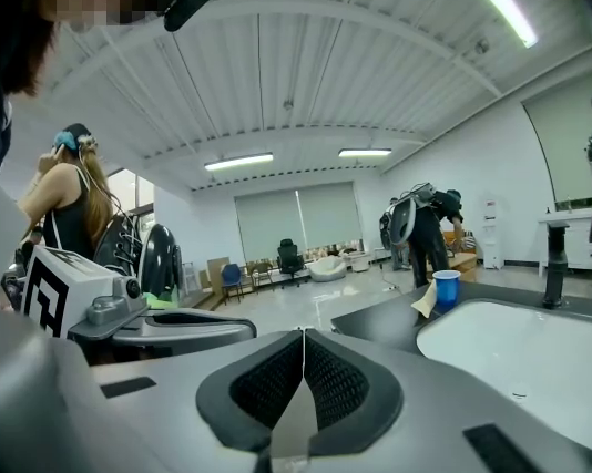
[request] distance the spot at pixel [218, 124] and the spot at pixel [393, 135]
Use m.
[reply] Around 3.080 m.
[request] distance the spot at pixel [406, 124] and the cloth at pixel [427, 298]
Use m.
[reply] Around 3.675 m.
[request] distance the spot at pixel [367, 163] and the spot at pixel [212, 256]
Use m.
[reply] Around 4.922 m.
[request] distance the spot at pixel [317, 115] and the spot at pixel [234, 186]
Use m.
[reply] Around 2.817 m.
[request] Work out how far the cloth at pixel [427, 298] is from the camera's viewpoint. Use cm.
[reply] 33.7 cm, roughly.
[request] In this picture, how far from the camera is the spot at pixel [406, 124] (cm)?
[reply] 255.4 cm or so.
